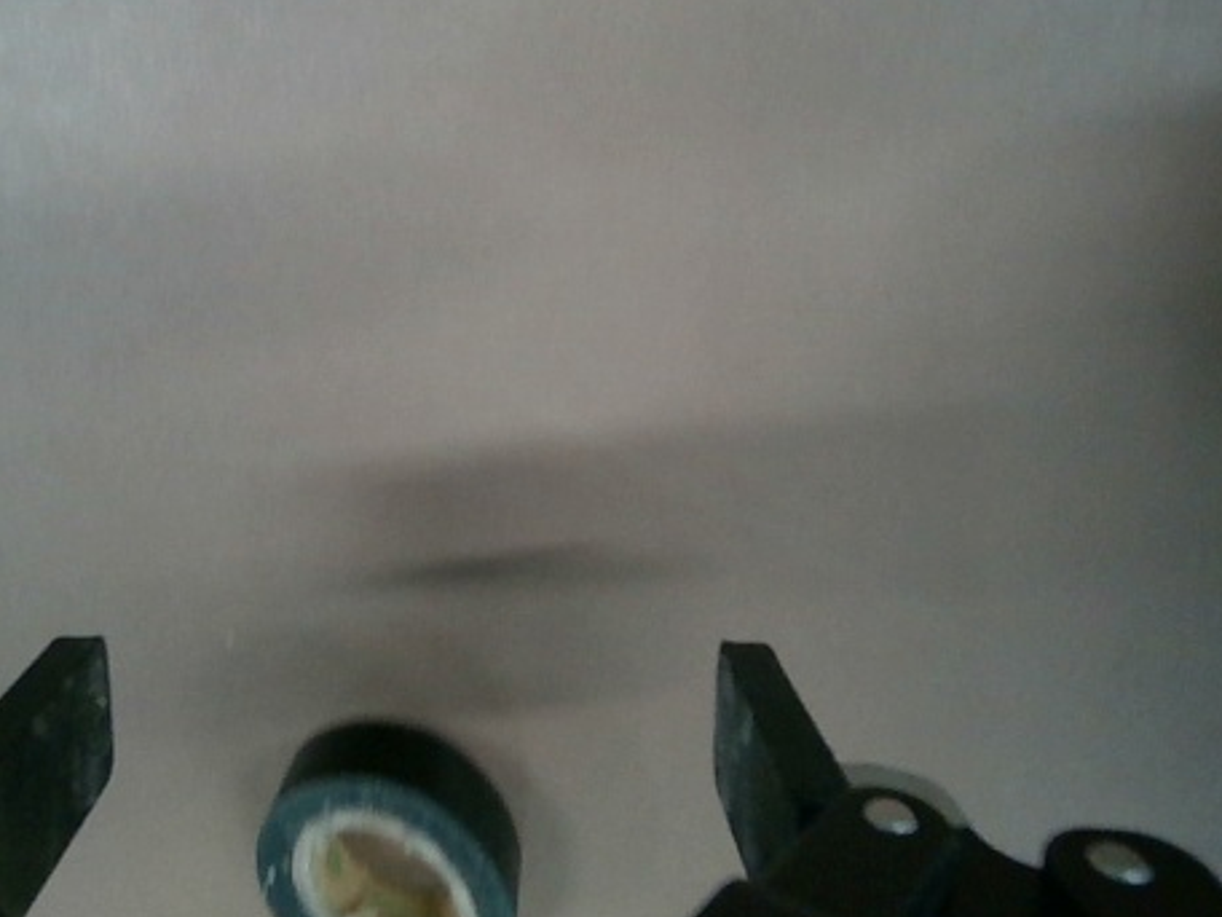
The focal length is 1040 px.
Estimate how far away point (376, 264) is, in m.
0.181
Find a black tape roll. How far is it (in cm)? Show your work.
Position in the image: (389, 848)
Opposite edges: (261, 835), (515, 835)
Size in pixels = 515 − 261 = 254 px
True size ≈ 4.9 cm
Distance = focal length × true size / size in pixels = 1040 × 4.9 / 254 = 20.1 cm
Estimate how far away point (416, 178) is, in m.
0.177
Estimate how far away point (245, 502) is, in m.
0.196
